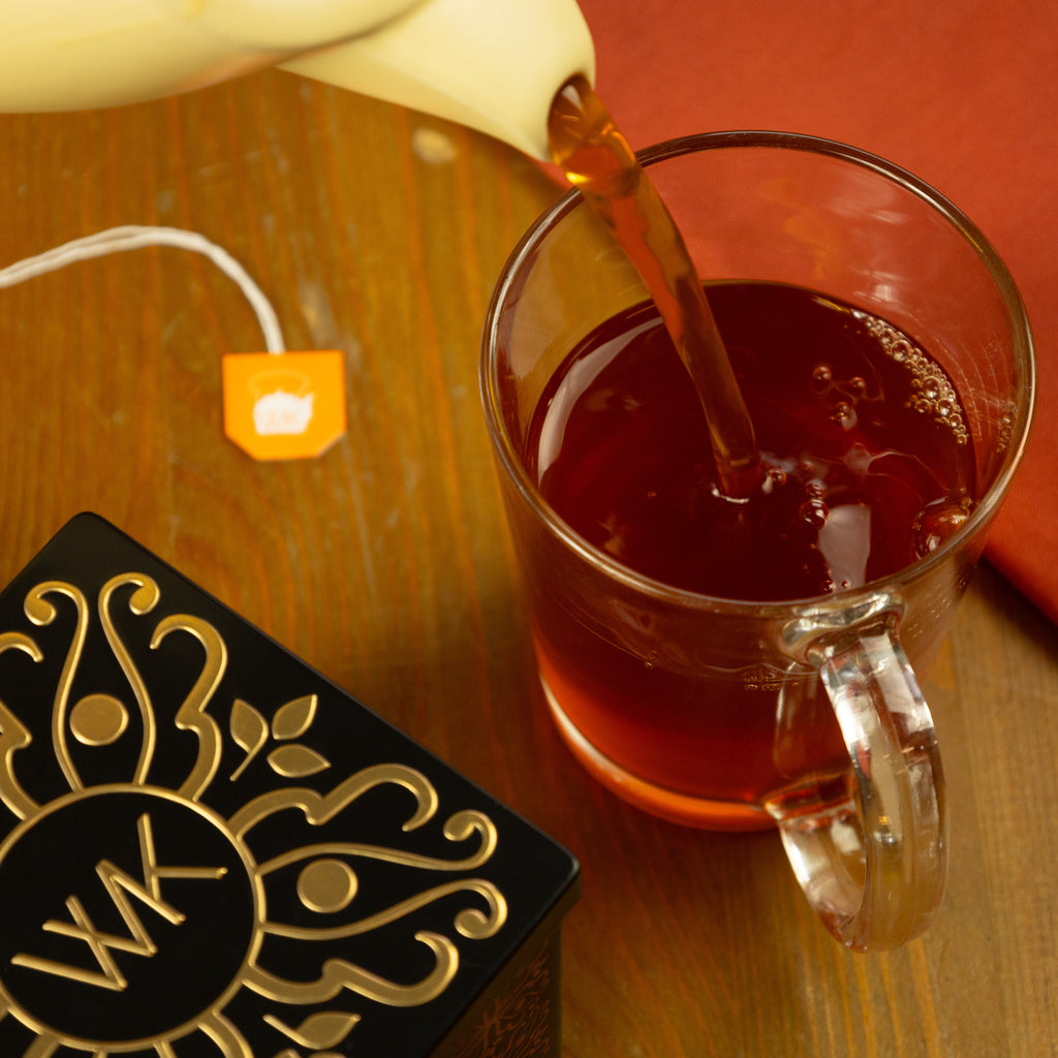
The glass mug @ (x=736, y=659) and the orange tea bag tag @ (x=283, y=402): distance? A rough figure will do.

approx. 13 cm

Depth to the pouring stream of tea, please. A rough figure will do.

approx. 31 cm

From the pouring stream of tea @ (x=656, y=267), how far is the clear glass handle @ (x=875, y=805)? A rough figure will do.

approx. 9 cm

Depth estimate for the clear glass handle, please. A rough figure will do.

approx. 29 cm

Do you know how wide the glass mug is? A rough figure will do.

approx. 8 cm

